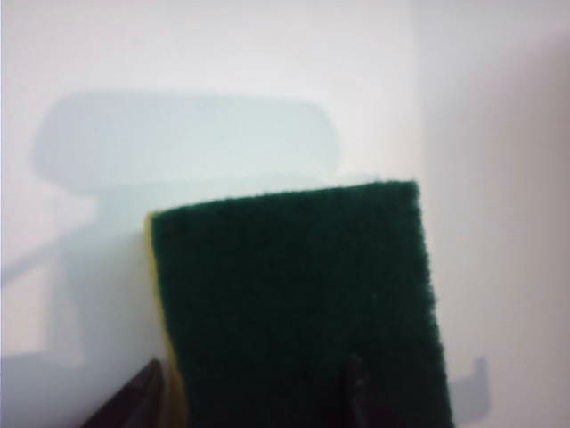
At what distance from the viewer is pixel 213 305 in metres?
0.083

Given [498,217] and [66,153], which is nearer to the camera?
[66,153]

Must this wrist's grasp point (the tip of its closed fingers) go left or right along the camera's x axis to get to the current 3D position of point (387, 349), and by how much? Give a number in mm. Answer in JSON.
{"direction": "right", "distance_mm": 32}

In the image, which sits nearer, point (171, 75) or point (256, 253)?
point (256, 253)

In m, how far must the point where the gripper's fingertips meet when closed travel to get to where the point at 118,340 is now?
0.034

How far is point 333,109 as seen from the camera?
0.129 metres

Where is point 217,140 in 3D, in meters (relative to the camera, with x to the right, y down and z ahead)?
(-0.021, -0.021, 0.114)

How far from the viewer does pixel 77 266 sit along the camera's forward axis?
0.097m

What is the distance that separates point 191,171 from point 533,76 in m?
0.146

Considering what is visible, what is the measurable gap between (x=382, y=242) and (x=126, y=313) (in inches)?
2.56

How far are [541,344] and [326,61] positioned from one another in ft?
0.422

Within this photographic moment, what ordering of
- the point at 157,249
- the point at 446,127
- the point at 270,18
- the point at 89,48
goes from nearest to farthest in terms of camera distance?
the point at 157,249, the point at 89,48, the point at 270,18, the point at 446,127

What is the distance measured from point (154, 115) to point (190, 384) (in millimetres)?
68

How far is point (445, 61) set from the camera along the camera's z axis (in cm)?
15.0

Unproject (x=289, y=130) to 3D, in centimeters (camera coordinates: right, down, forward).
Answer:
(-0.1, -2.6, 12.2)

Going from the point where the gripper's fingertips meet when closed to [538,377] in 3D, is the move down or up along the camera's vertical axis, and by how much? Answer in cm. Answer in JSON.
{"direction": "down", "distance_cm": 2.2}

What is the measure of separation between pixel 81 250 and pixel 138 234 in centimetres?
1.3

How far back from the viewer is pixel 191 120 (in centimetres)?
11.1

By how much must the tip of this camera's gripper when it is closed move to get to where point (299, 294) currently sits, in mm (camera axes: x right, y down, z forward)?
(11, -20, -6)

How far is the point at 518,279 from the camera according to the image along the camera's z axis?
0.150 meters

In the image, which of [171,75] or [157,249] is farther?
[171,75]

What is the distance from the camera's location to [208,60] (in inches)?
4.54

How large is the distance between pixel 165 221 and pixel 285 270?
0.089 feet

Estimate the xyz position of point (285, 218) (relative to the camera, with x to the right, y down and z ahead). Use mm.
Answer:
(-2, 1, 88)

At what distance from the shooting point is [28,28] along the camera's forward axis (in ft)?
0.325

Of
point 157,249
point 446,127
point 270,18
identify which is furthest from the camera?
point 446,127

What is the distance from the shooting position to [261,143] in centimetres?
11.8
